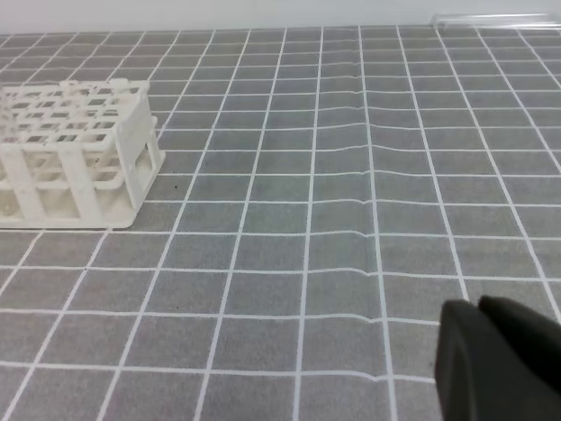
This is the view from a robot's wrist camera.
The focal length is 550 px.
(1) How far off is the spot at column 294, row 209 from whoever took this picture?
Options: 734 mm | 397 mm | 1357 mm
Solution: 397 mm
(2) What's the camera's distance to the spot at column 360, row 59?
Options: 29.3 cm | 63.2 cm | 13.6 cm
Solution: 63.2 cm
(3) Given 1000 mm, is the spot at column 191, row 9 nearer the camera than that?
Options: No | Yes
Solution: Yes
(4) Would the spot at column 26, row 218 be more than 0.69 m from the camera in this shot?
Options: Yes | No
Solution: No
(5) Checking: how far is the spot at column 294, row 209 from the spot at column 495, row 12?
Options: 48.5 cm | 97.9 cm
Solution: 48.5 cm
